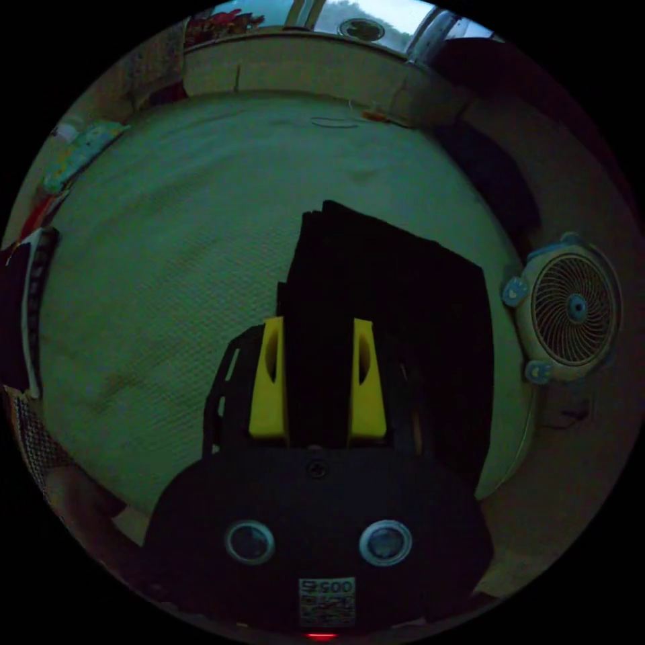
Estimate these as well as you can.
Q1. Between the surface at (406,201) and the surface at (297,242), which is at greater depth?
A1. surface at (406,201)

Q2. Please report the distance between the lens and the surface at (164,269). Use metres. Just the number.
A2. 0.215

Q3. Where along the depth axis is the surface at (197,189), counting from the camera? Use metres. Just the number.
A3. 0.266

Q4. Give the 3D distance separating the surface at (265,214) and the surface at (406,201). Use metres. Just the number.
A4. 0.331

Q5. Camera distance of the surface at (322,181)? Use metres. Just the number.
A5. 0.329

Q6. Would you say the surface at (265,214) sits under 0.6 meters away from the camera? Write 1 for yes and 0 for no.
A6. 1

Q7. Give me the direct distance from the surface at (164,269) to the surface at (297,242). Use metres. Just the number.
A7. 0.214

